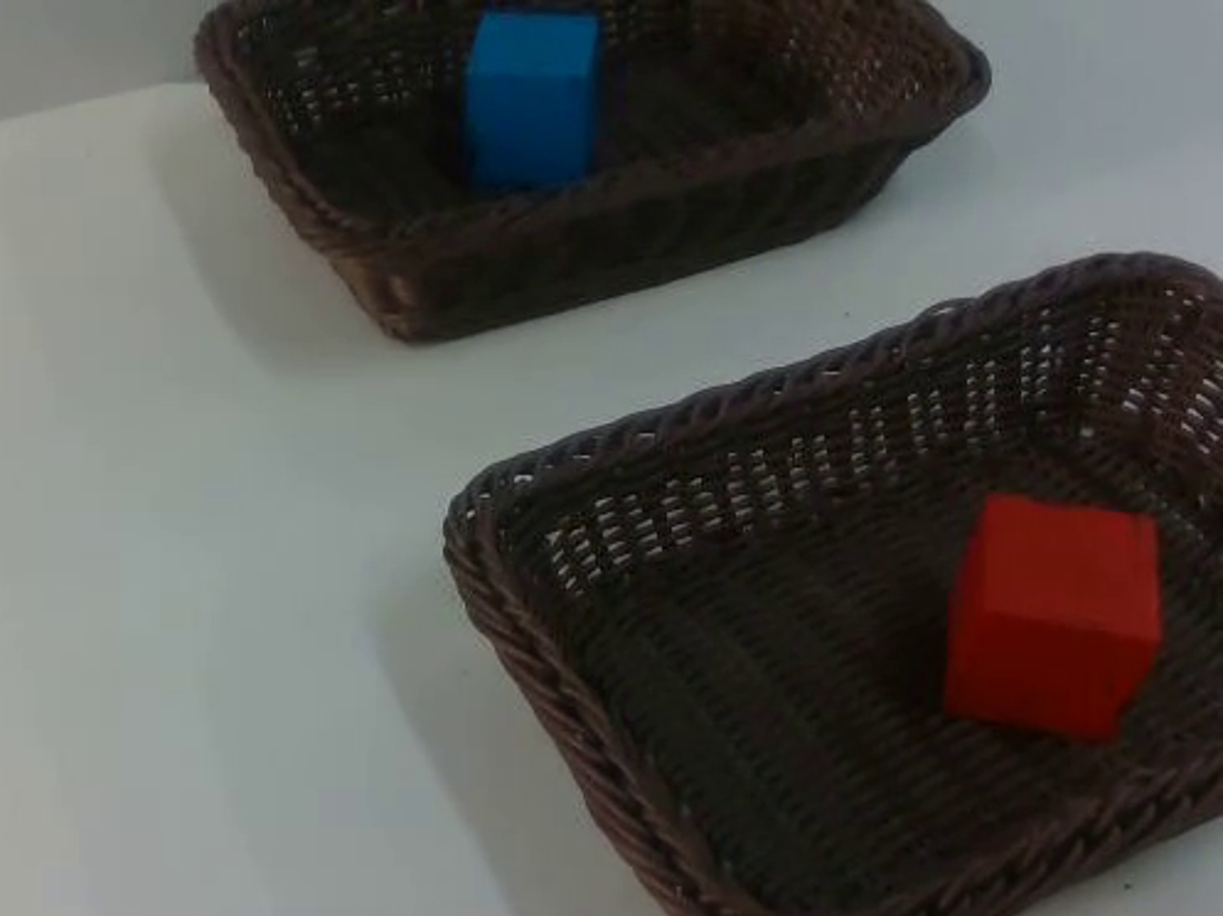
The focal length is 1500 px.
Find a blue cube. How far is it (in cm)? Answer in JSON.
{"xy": [530, 67], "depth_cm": 60.4}
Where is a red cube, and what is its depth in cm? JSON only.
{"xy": [1056, 614], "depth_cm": 42.9}
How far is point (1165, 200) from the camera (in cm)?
65.9
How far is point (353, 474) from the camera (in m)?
0.560
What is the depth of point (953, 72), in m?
0.607
